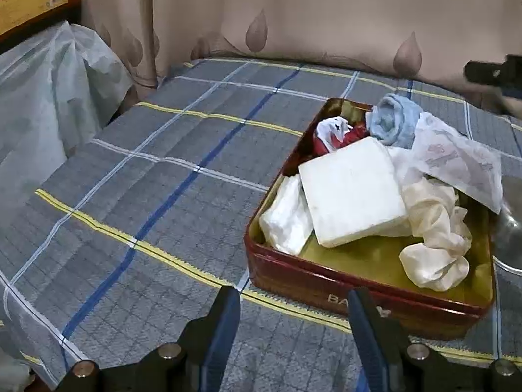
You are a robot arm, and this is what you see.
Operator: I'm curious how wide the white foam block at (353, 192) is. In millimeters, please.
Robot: 69 mm
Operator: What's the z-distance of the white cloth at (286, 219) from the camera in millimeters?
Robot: 228 mm
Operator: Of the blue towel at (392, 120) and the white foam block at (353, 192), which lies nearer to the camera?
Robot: the white foam block
